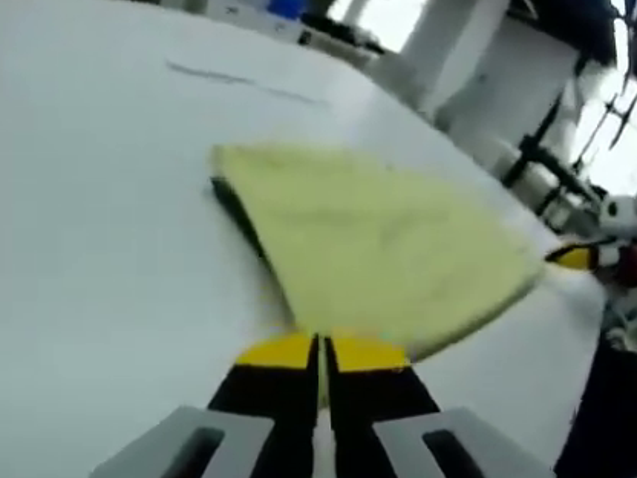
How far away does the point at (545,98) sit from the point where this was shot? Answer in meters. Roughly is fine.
about 3.29 meters
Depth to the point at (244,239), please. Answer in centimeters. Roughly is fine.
about 20 centimeters
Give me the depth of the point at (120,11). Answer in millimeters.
about 510 millimeters
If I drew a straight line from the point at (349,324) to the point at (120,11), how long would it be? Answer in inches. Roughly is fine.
about 32 inches
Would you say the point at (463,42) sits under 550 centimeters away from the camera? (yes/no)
yes
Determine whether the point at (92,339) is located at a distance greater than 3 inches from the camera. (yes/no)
yes
